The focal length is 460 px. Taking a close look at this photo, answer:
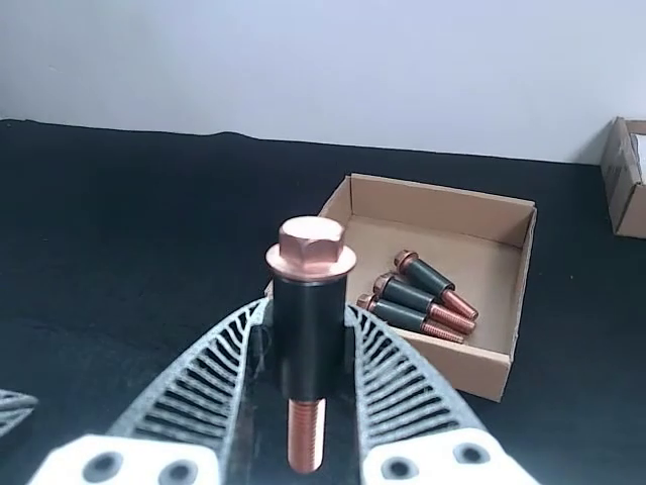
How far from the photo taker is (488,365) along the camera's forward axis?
270 millimetres

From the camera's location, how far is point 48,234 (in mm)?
486

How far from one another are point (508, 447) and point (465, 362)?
52 millimetres

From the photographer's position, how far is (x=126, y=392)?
12.80 inches

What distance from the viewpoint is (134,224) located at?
1.584 feet

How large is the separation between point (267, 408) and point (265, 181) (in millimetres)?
283

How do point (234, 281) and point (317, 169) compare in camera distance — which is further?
point (317, 169)

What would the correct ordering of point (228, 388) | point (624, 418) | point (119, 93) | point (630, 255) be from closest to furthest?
1. point (228, 388)
2. point (624, 418)
3. point (630, 255)
4. point (119, 93)

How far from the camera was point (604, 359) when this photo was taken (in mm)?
302

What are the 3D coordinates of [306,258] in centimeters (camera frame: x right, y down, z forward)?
(-0.3, 0.5, 11.0)

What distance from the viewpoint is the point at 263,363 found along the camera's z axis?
11.8 cm

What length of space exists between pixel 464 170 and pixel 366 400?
44.2cm

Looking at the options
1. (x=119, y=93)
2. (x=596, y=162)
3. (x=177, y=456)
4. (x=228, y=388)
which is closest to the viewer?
(x=177, y=456)

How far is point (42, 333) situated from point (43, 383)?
0.175ft

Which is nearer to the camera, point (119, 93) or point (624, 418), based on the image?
point (624, 418)

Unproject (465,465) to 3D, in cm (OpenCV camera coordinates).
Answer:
(2.4, 3.8, 7.5)

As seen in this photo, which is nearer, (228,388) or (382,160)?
(228,388)

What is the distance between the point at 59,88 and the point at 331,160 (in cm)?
41.6

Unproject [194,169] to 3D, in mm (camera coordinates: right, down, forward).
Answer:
(-152, -81, 564)

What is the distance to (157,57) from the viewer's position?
56.9cm

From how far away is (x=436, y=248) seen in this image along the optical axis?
39.9 centimetres

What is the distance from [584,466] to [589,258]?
7.06 inches

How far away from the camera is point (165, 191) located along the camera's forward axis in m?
0.530
